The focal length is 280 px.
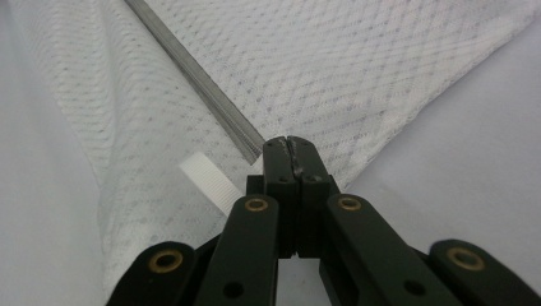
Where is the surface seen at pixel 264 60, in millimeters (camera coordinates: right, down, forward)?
(-3, -47, 141)

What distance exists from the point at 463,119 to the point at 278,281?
9.4 centimetres

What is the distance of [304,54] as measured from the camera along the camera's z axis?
14.0cm

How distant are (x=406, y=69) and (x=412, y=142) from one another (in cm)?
3.6

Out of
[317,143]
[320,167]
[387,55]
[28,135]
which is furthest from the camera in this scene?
[28,135]

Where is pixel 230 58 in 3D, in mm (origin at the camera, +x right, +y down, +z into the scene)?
(-21, -49, 145)

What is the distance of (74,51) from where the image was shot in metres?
0.174

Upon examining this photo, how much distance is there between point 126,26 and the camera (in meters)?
0.171

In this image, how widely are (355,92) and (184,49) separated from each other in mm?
96

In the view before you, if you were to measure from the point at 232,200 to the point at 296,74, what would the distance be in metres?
0.071

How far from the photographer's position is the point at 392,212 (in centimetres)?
10.0

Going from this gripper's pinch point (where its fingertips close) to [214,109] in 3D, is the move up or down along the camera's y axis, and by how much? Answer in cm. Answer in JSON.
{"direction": "up", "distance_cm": 2.6}

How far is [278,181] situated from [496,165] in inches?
3.29

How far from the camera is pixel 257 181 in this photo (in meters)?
0.086

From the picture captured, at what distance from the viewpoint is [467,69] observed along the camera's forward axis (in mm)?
116

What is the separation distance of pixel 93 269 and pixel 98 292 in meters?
0.014

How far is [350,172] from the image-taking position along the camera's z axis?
9.3cm

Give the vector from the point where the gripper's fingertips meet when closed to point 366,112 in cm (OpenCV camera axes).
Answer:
(3.1, -2.3, 0.3)

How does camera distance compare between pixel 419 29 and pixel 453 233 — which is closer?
pixel 453 233

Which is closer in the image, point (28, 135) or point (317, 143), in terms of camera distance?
point (317, 143)

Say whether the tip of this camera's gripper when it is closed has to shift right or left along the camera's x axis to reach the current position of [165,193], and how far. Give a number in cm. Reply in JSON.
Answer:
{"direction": "left", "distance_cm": 4.7}

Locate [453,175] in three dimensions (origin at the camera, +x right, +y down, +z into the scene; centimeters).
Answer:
(6.7, 0.8, 10.1)

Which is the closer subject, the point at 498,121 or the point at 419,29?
the point at 498,121

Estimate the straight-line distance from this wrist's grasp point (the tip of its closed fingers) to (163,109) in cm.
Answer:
6.1

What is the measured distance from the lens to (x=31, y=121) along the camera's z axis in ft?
0.548

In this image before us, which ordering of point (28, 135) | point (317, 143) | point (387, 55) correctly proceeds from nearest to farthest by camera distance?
point (317, 143), point (387, 55), point (28, 135)

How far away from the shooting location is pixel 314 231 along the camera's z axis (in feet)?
0.247
